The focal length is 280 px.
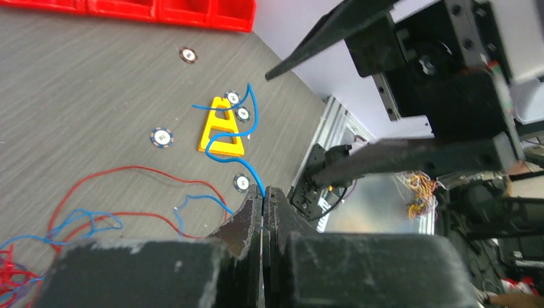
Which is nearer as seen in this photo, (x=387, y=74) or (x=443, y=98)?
(x=443, y=98)

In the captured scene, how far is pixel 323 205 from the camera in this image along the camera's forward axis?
0.697 m

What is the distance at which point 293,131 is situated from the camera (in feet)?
2.374

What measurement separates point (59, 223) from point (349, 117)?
2.572ft

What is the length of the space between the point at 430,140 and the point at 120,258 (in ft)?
0.682

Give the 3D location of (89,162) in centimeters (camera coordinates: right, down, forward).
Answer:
(-28.6, 1.2, 43.0)

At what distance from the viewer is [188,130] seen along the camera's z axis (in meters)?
0.549

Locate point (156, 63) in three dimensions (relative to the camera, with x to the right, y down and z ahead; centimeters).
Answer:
(-23.3, -18.4, 55.4)

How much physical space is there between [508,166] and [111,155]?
49.6cm

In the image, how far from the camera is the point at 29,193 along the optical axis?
1.232 ft

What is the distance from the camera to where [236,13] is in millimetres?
711

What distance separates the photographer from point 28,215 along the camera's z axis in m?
0.368

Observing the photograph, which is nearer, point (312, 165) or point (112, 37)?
point (112, 37)

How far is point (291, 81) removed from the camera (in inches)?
30.96

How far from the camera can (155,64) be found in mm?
552

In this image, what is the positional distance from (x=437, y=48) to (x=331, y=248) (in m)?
0.192

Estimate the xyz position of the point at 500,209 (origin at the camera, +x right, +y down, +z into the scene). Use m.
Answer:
(1.885, 0.452, 2.261)

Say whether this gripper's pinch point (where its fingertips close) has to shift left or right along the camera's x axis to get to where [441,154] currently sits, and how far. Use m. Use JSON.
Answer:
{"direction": "right", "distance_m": 0.112}

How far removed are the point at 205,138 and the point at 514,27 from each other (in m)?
0.478

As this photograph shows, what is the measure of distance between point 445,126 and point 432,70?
0.129 ft

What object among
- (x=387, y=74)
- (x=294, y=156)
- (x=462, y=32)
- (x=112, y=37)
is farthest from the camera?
(x=294, y=156)

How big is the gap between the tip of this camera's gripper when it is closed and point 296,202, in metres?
0.508

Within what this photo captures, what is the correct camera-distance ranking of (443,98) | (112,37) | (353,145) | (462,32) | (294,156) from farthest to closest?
(294,156), (353,145), (112,37), (443,98), (462,32)

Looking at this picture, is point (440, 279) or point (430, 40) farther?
point (430, 40)

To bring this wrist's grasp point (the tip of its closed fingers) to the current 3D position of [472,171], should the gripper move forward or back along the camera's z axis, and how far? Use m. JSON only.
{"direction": "forward", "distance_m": 0.023}

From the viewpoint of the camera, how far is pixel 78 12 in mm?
470

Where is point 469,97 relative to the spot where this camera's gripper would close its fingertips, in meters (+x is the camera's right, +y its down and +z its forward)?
(0.122, -0.053, 0.016)
